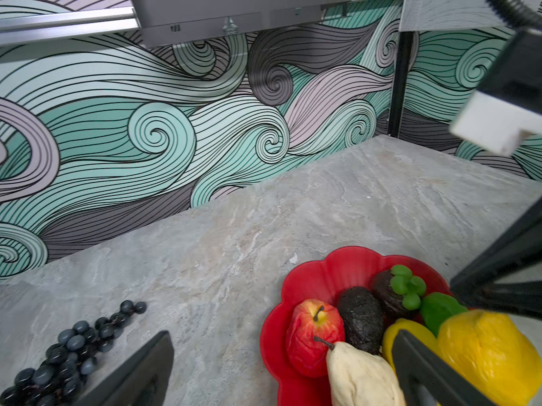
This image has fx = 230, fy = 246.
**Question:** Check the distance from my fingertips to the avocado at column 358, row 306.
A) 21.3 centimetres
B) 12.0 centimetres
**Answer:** A

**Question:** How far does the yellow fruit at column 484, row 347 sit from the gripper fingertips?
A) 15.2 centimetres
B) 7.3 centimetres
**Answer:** A

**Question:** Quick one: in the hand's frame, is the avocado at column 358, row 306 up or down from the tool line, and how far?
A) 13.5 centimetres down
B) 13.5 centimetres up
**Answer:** A

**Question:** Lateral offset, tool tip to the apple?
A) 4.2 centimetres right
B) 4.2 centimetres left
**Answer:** A

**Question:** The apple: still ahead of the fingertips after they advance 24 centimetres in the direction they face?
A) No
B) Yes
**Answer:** A

